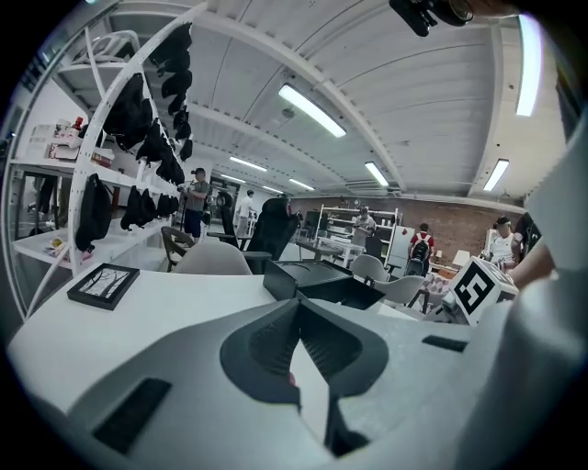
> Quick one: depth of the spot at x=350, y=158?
310.4 cm
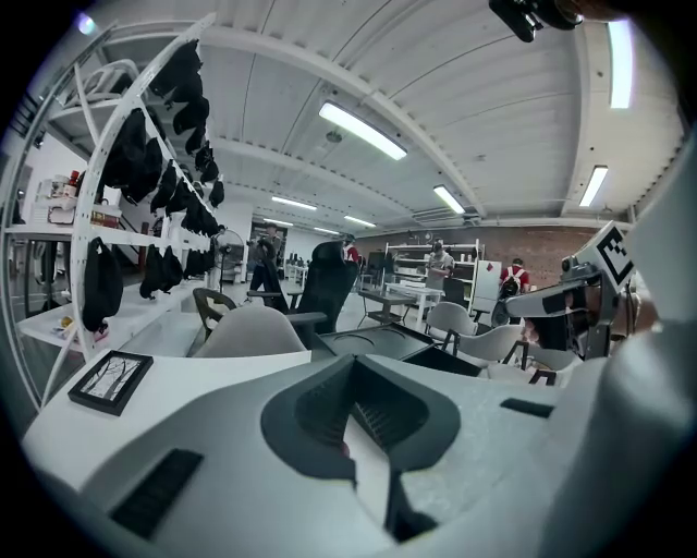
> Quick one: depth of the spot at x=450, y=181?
260.3 cm
